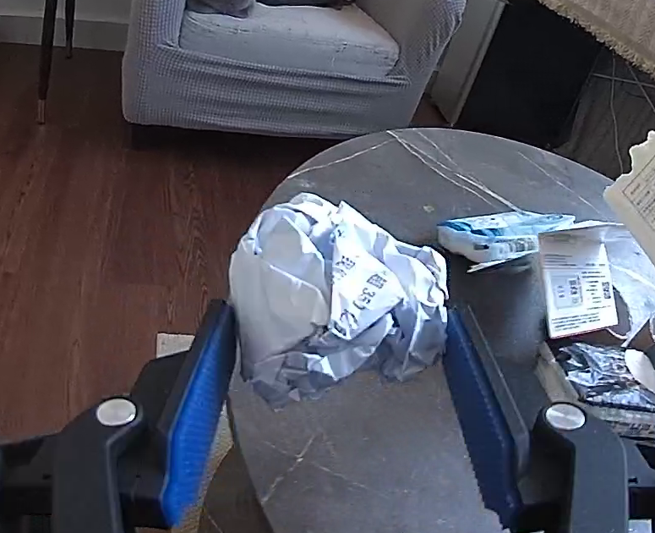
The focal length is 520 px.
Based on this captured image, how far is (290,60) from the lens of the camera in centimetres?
100.2

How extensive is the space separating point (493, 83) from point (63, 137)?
1.297 m

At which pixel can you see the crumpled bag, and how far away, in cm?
[343,300], 10.5 cm

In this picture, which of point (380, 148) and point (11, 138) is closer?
point (380, 148)

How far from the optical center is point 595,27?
3.570 feet

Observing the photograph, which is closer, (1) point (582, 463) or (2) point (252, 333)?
(1) point (582, 463)

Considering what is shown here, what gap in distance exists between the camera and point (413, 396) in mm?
231

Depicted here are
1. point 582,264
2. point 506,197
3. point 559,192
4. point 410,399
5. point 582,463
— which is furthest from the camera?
point 559,192

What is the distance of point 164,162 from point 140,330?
0.482m

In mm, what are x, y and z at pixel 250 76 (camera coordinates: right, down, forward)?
(-160, -385, 1007)

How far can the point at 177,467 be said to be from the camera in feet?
0.253

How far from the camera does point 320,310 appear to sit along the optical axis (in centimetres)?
10.5

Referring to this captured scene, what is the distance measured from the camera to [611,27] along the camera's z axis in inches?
40.91

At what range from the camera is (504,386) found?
8.9 centimetres

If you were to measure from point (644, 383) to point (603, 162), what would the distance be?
5.339 feet

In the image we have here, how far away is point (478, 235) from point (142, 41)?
862 mm

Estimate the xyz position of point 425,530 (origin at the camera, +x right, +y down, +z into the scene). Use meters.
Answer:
(0.037, 0.105, 0.183)

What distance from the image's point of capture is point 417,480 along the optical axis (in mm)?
199
